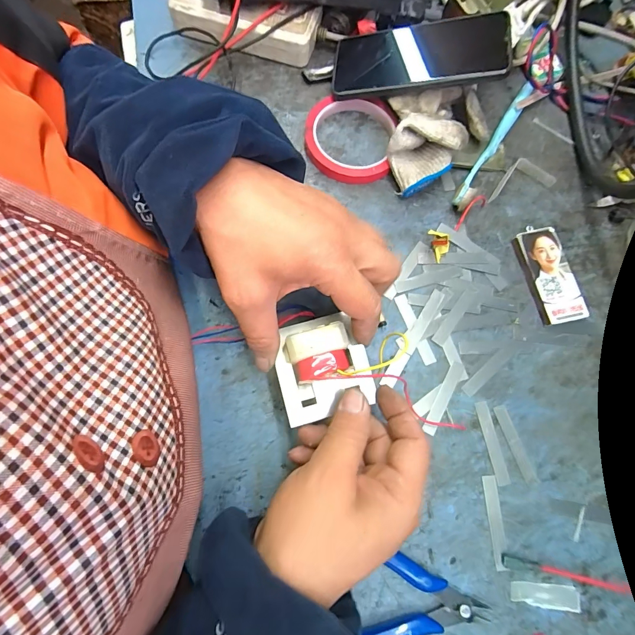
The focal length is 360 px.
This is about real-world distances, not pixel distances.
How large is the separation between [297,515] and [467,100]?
0.40 metres

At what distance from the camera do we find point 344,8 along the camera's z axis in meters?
0.37

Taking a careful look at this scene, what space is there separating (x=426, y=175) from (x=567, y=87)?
217 millimetres

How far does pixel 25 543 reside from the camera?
116 mm

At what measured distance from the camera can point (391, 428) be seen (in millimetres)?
242

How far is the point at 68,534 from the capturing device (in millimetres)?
129

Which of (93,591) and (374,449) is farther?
(374,449)

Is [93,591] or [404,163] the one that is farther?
[404,163]

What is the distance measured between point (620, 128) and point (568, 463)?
0.36 m

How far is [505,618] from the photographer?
0.26 m

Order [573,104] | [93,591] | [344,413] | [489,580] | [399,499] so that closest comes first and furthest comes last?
1. [93,591]
2. [399,499]
3. [344,413]
4. [489,580]
5. [573,104]

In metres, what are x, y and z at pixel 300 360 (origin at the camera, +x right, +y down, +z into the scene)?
(-0.012, 0.030, 0.252)

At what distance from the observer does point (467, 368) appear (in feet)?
1.03

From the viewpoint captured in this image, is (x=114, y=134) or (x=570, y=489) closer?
(x=114, y=134)

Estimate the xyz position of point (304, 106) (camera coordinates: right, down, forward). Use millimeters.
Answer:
(-13, -224, 383)

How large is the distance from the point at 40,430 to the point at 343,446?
0.15 meters

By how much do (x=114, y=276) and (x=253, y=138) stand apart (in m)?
0.12

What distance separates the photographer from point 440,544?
0.907 ft

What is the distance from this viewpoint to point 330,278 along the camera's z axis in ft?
0.71

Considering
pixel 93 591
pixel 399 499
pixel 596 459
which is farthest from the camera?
pixel 596 459

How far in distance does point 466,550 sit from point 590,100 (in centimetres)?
47.3

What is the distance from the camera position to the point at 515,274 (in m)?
0.34

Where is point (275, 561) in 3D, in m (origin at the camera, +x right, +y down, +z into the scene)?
(-0.022, 0.128, 0.190)
